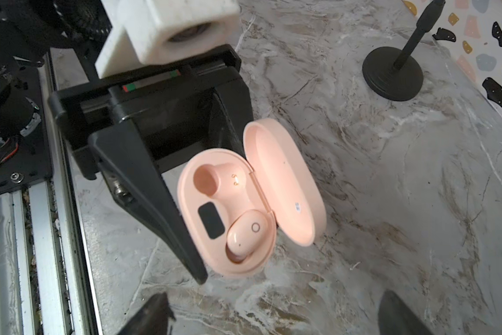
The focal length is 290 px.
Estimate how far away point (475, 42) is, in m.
0.587
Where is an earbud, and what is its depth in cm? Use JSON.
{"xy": [250, 227], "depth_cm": 13.7}
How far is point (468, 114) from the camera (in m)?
0.549
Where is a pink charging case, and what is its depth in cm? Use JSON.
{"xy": [227, 185], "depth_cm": 15.0}
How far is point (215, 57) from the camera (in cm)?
17.5
